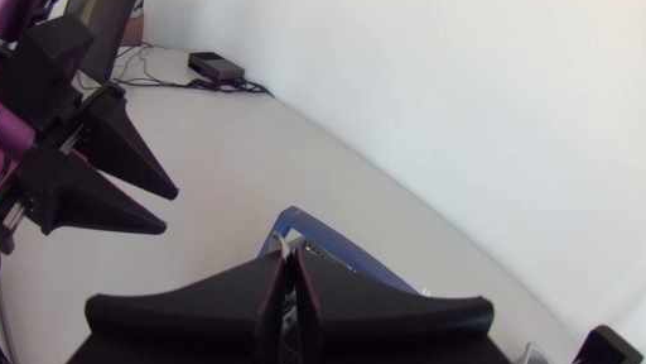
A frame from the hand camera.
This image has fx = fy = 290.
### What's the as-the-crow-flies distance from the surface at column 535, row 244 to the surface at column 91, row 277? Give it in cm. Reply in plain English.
Between the surface at column 535, row 244 and the surface at column 91, row 277, the distance is 91.3 centimetres.

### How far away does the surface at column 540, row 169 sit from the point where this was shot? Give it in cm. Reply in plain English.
The surface at column 540, row 169 sits 53.2 centimetres from the camera.

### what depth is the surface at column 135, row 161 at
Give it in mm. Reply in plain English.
From where the picture was taken, the surface at column 135, row 161 is about 167 millimetres away.

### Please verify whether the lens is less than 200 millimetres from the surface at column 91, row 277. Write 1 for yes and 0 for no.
0

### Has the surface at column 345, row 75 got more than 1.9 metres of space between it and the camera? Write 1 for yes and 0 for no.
0

